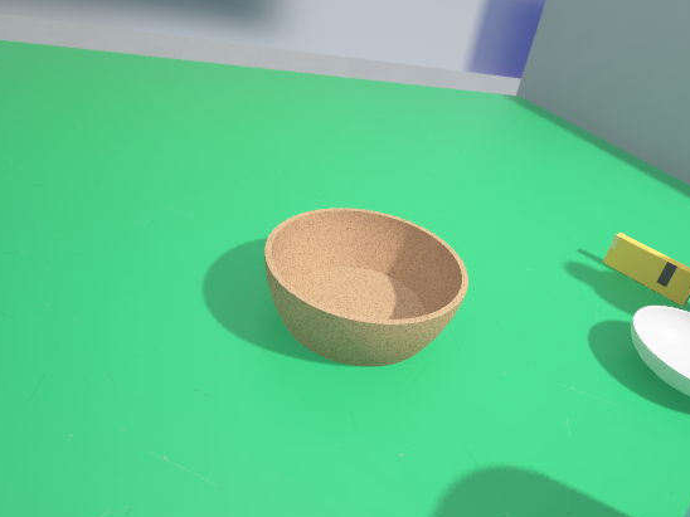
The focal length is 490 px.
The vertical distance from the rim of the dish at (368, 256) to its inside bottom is 40 mm.
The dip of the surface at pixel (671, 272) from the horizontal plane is 89 degrees.
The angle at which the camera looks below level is 33 degrees.
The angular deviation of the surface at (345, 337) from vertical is 13 degrees.
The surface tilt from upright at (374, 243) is 18 degrees.
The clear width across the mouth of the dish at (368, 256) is 115 mm.
